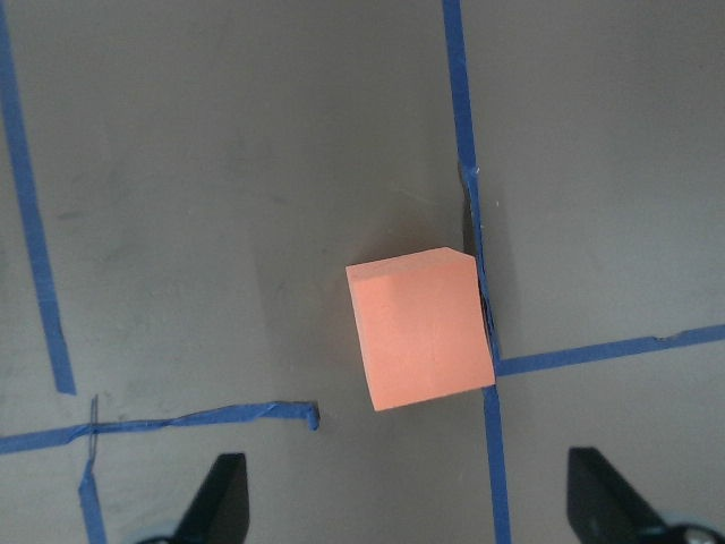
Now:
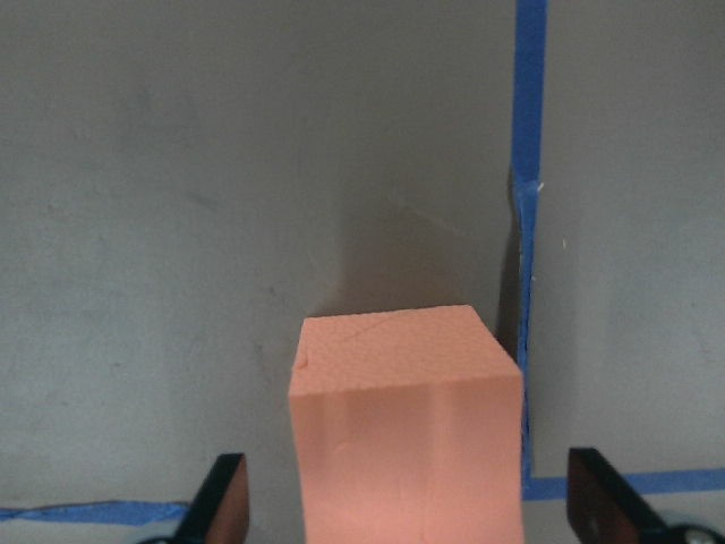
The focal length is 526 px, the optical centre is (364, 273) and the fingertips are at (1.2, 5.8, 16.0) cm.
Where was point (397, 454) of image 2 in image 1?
[414, 310]
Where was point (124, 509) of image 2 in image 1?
[238, 410]
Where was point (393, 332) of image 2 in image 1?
[402, 260]
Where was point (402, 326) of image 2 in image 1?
[407, 258]
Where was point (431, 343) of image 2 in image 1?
[425, 259]
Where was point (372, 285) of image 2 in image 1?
[385, 241]
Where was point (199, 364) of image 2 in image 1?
[283, 303]
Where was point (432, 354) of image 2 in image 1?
[426, 261]
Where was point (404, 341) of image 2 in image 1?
[410, 261]
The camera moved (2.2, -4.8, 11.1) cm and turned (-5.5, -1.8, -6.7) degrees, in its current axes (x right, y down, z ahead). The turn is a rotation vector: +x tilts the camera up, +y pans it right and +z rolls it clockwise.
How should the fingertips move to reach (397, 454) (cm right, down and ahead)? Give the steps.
Match in image 1: (414, 310)
Lens distortion: small
Without the rotation = (414, 310) rotated by (5.5, 1.8, 6.7) degrees = (429, 266)
Disparity in y = 266 - 454 = -188 px
Pixels from centre = 266 - 273 = -7 px
Depth = (focal length * move down - pixels from centre * move ahead) / disparity = (526 * (-4.8) - (-7) * 11.1) / (-188) = (-2524.8 - (-77.7)) / (-188) = -2447.1 / (-188) = 13.0 cm
Right of the camera = (x - centre x) * depth / focal length = (397 - 364) * 13.0 / 526 = 0.8 cm
Down from the camera = (y - centre y) * depth / focal length = (454 - 273) * 13.0 / 526 = 4.5 cm
From the fingertips = (right, down, depth) - fingertips = (0.8, 4.5, 13.0) - (1.2, 5.8, 16.0) = (-0.4, -1.3, -3.0) cm
Between the fingers? maybe
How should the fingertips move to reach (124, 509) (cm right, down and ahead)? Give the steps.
Match in image 1: (238, 410)
Lens distortion: small
Without the rotation = (238, 410) rotated by (5.5, 1.8, 6.7) degrees = (246, 342)
Disparity in y = 342 - 509 = -167 px
Pixels from centre = 342 - 273 = 69 px
Depth = (focal length * move down - pixels from centre * move ahead) / disparity = (526 * (-4.8) - 69 * 11.1) / (-167) = (-2524.8 - 765.9) / (-167) = -3290.7 / (-167) = 19.7 cm
Right of the camera = (x - centre x) * depth / focal length = (124 - 364) * 19.7 / 526 = -9.0 cm
Down from the camera = (y - centre y) * depth / focal length = (509 - 273) * 19.7 / 526 = 8.8 cm
From the fingertips = (right, down, depth) - fingertips = (-9.0, 8.8, 19.7) - (1.2, 5.8, 16.0) = (-10.2, 3.0, 3.7) cm
Between the fingers? no
